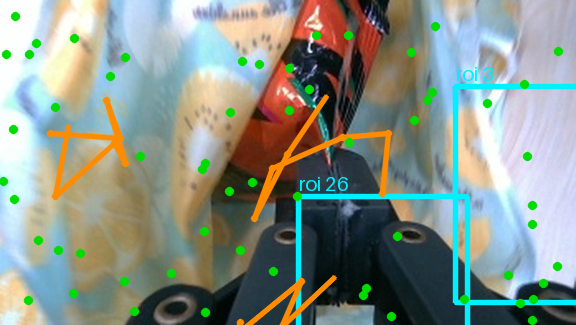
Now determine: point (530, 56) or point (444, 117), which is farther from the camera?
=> point (530, 56)
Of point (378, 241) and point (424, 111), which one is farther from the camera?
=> point (424, 111)
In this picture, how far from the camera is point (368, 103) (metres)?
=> 0.240
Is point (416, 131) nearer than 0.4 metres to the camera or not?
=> Yes
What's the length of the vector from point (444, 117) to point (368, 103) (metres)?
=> 0.053
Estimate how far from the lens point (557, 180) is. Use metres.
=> 0.203
